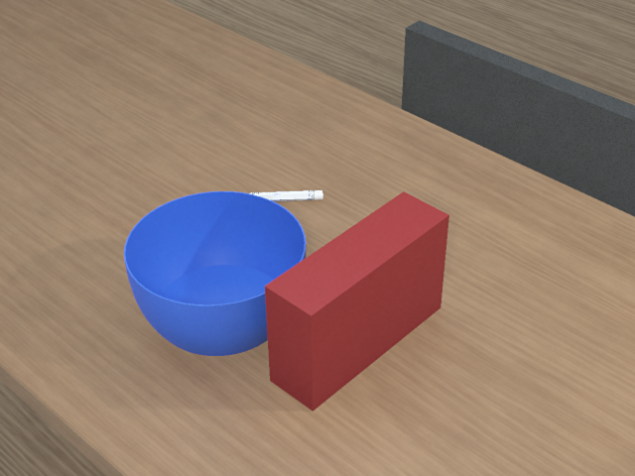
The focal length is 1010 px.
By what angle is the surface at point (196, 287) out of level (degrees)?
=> 0
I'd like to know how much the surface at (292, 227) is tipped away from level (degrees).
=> 88
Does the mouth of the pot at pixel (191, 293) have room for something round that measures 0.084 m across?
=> yes
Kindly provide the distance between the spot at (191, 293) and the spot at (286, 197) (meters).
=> 0.182
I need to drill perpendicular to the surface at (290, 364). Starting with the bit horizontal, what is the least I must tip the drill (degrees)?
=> 0
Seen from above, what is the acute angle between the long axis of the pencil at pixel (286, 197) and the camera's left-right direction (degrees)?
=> 3
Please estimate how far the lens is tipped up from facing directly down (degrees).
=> 51
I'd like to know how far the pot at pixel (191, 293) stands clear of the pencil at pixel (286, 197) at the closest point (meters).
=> 0.100
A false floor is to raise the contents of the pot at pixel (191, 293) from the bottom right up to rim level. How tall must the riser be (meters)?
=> 0.081
